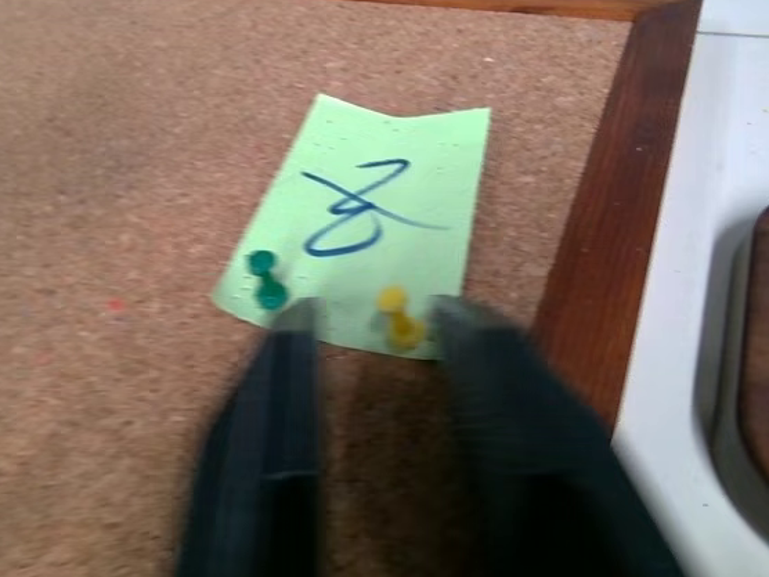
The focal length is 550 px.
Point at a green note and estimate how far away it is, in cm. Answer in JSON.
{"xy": [364, 211], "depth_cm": 14.7}
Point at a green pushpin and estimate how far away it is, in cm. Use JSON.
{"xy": [273, 295], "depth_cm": 13.0}
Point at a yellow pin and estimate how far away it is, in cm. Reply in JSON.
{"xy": [404, 330], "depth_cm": 11.9}
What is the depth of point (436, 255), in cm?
13.2
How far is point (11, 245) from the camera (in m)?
0.160
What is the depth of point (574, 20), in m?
0.202
